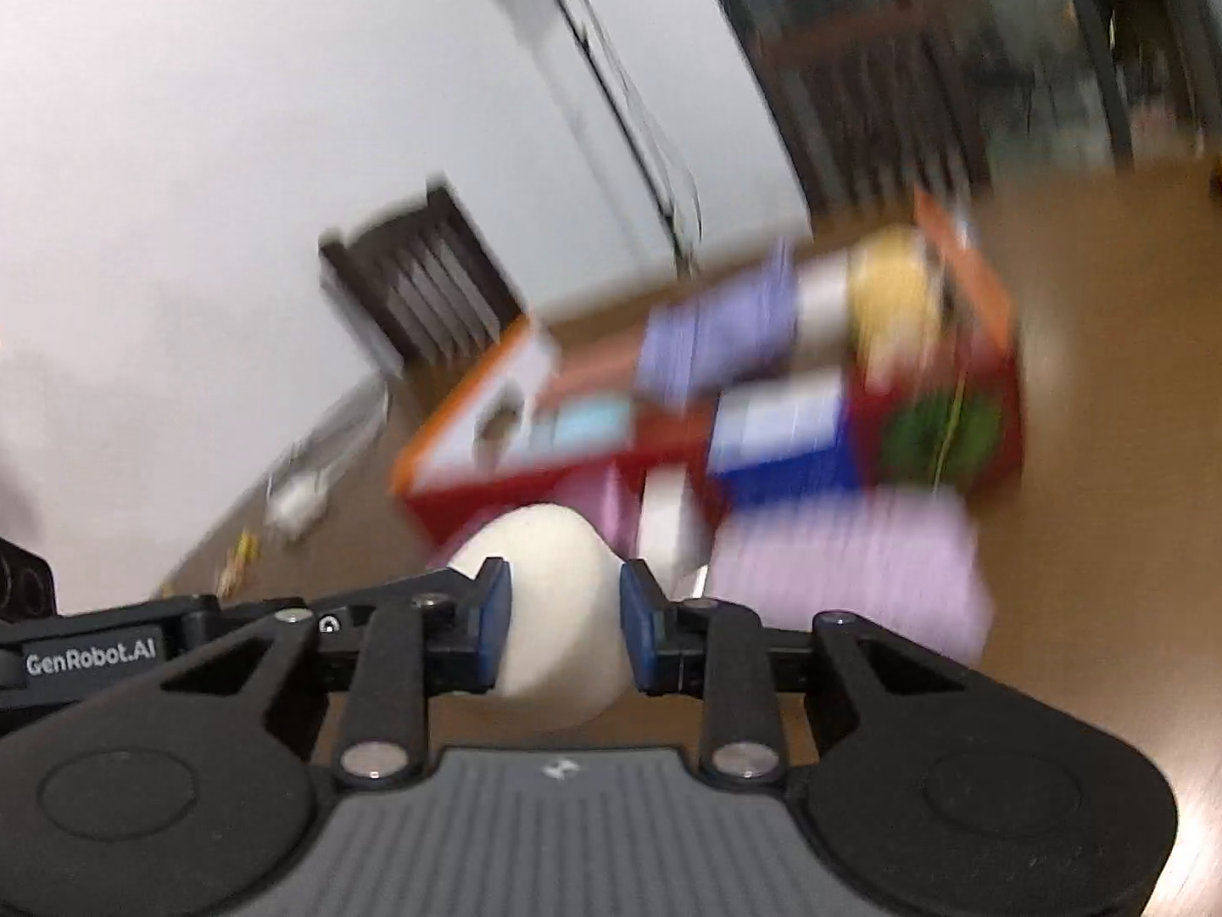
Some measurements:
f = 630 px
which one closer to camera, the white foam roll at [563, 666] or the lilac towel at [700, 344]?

white foam roll

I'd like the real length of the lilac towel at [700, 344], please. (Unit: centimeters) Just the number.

11.8

